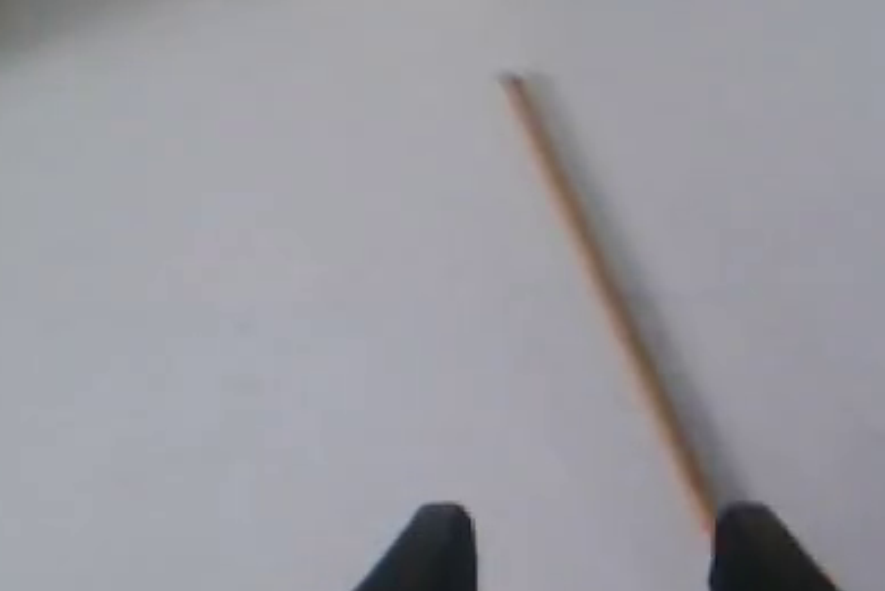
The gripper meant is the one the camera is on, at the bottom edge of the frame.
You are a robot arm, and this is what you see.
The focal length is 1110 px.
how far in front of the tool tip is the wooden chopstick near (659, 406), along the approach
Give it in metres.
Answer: It's 0.185 metres.
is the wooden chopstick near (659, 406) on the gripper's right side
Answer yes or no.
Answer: Yes
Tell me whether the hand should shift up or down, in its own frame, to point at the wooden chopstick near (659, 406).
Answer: Move down.
